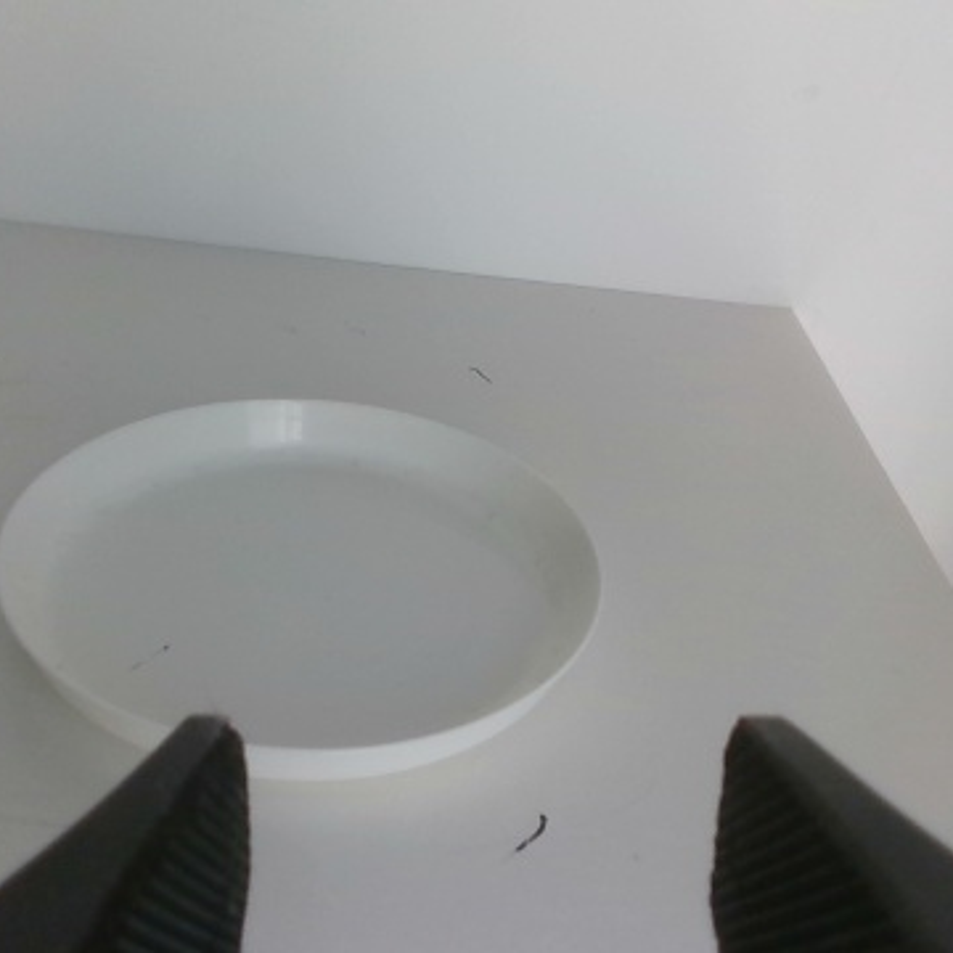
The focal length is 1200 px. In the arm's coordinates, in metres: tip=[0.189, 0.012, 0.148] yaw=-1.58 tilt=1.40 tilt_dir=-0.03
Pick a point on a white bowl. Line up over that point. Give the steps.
White bowl: pixel (297, 570)
Going straight down, the gripper lands: below the picture
Gap right in the picture ≈ -0.035 m
Gap up in the picture ≈ 0.237 m
Picture right, in the arm's axes = (cos(yaw), sin(yaw)) = (cos(-1.58), sin(-1.58)) = (-0.009, -1.000)
Picture up, in the arm's axes = (-sin(yaw), cos(yaw)) = (1.000, -0.009)
Move = gap right × picture right + gap up × picture up = -0.035 × (-0.009, -1.000) + 0.237 × (1.000, -0.009) = (0.237, 0.033) m
New position = tip + move = (0.189, 0.012) + (0.237, 0.033) = (0.426, 0.045) m
Length of the move = √(0.237² + 0.033²) = 0.239 m
Lined up already (within 0.02 m)? 0.239 ≥ 0.02, so no
